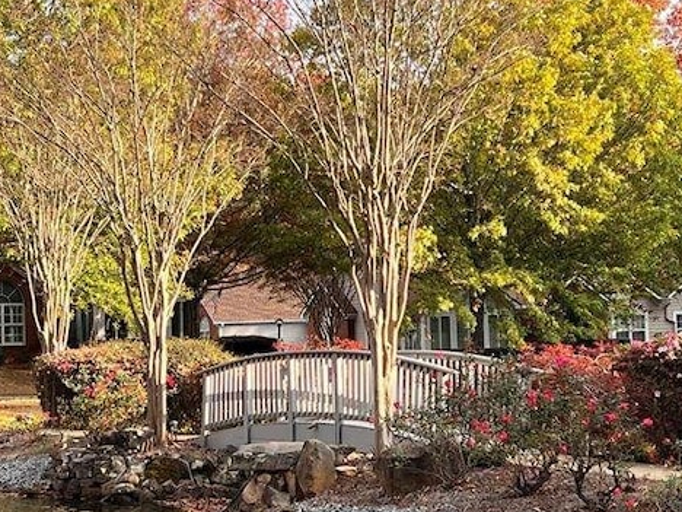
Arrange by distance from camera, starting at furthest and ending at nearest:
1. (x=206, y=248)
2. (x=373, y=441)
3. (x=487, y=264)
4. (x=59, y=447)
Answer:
(x=206, y=248), (x=487, y=264), (x=59, y=447), (x=373, y=441)

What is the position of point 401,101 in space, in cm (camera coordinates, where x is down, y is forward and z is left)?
(-171, 1216, -67)

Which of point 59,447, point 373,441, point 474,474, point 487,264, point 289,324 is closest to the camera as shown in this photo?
point 474,474

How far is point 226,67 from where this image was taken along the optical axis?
16.0 meters

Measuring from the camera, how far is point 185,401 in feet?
55.7

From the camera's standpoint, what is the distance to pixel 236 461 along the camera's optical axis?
501 inches

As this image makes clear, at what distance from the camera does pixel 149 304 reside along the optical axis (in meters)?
15.4

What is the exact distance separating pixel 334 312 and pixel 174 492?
17022 millimetres

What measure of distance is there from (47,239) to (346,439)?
8307 mm

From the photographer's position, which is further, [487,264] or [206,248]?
[206,248]

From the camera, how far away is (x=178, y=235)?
15.6 metres

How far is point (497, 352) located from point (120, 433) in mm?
14751

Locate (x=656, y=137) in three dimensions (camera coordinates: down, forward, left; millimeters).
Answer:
(-2471, 23131, -6616)

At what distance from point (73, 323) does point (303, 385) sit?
22888mm

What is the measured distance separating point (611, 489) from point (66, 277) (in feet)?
41.2

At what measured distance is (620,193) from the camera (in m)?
23.1

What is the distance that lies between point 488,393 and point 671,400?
1955mm

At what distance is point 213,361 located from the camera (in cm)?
1741

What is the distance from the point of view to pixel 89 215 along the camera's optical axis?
63.5 feet

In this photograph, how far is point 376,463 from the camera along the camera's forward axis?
37.2 feet

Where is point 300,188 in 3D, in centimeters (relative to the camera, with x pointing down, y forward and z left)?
(-145, 2369, 87)

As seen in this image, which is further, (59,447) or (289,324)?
(289,324)
